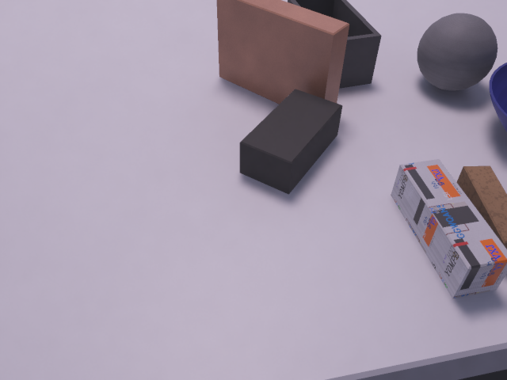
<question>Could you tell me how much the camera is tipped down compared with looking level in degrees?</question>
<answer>44°.</answer>
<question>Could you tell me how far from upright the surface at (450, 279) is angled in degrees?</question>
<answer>0°.</answer>
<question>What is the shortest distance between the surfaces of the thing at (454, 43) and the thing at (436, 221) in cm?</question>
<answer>10 cm.</answer>
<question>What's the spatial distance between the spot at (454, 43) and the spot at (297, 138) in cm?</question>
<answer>15 cm.</answer>
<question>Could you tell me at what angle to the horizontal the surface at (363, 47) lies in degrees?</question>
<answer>90°.</answer>
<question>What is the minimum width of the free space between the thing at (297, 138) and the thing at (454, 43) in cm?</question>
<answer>9 cm.</answer>
